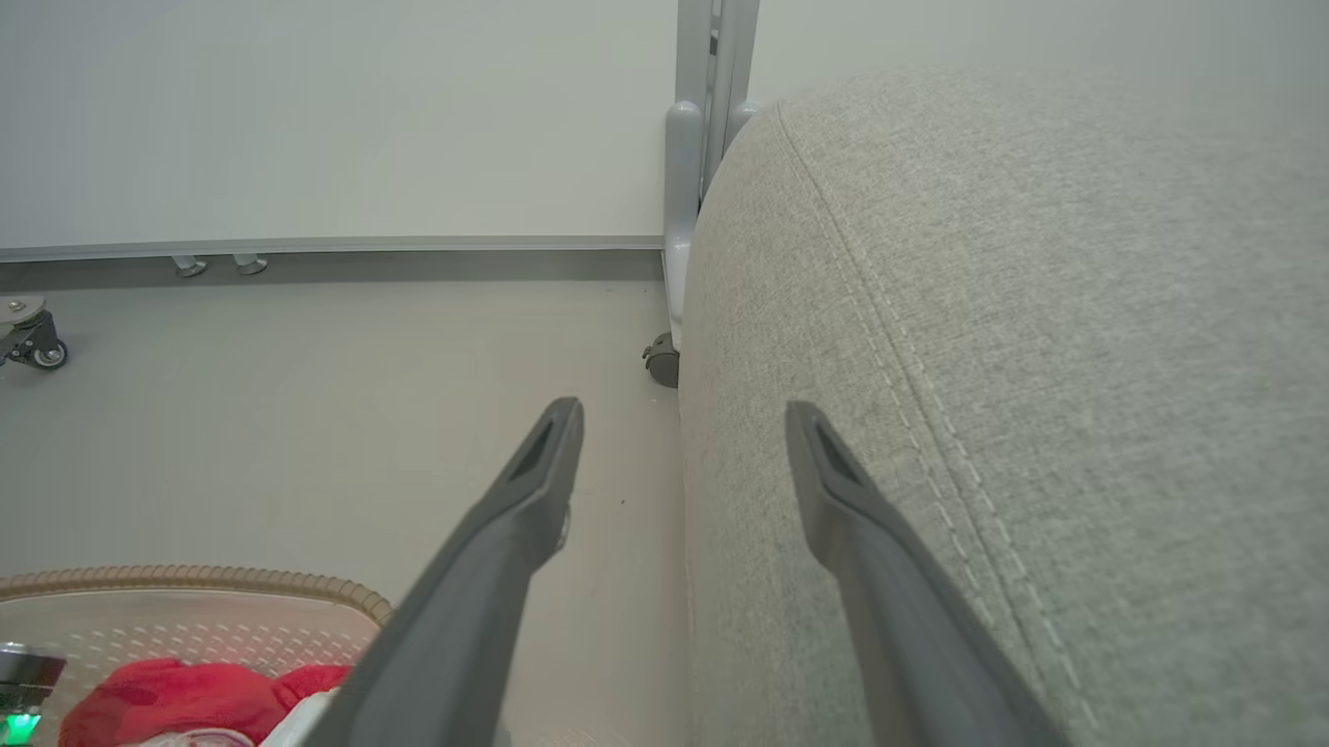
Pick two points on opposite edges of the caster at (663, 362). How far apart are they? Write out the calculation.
Physical span: about 5.5 cm
Opposite edges: (654, 342), (674, 387)
Apparent span = sqrt((674 - 654)^2 + (387 - 342)^2) = 49 px
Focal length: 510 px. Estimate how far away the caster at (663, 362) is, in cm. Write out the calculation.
Distance = focal length * physical span / apparent span = 510 * 5.5 / 49 = 57.2 cm
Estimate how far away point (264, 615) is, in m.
0.276
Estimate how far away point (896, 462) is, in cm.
12.2
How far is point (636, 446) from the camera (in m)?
0.510
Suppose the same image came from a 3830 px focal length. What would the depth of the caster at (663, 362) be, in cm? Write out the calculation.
Distance = focal length * physical span / apparent span = 3830 * 5.5 / 49 = 429.9 cm
